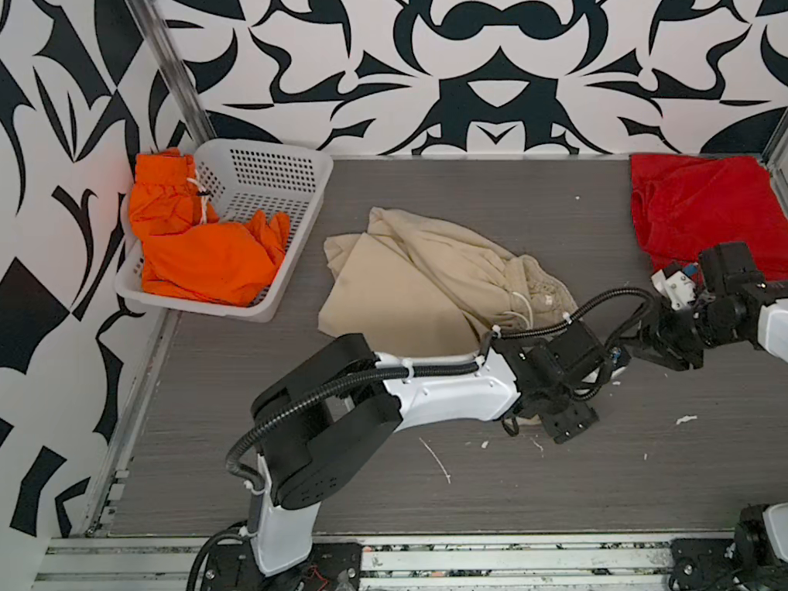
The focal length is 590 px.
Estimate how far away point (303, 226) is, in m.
0.990
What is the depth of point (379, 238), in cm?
105.0
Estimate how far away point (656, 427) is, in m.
0.883
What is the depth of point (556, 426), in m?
0.784
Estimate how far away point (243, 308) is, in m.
0.880
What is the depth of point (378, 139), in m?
1.256
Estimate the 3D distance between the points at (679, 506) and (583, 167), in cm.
68.2
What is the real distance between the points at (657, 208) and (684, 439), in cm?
42.2
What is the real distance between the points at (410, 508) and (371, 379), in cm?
40.2
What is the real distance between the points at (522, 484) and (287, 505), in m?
0.430
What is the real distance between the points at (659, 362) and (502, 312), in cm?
26.1
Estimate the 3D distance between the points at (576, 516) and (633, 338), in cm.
25.4
